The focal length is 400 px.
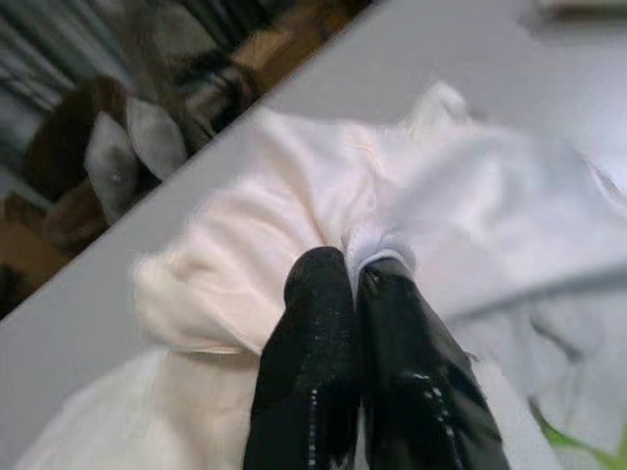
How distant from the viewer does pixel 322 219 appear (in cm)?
12.8

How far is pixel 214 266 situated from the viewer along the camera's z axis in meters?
0.133

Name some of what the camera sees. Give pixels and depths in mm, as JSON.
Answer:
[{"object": "white shirt", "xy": [294, 246], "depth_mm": 127}]

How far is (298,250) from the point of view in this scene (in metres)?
0.125

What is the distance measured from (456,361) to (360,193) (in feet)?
0.279

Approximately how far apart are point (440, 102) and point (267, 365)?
13.33 inches

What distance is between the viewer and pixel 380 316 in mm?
67

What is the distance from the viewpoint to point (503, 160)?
175 millimetres

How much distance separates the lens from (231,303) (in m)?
0.125

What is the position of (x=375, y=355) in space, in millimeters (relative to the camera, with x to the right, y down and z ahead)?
(9, 19, 62)

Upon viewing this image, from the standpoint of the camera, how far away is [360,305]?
7.5 cm

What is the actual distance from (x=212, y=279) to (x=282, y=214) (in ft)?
0.103

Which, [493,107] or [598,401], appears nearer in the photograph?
[598,401]

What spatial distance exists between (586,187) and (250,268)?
0.169 metres

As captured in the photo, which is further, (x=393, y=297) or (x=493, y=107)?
(x=493, y=107)

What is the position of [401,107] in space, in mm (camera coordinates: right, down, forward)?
(91, -136, 429)

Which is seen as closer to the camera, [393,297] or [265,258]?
[393,297]

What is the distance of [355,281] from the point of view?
3.32 inches
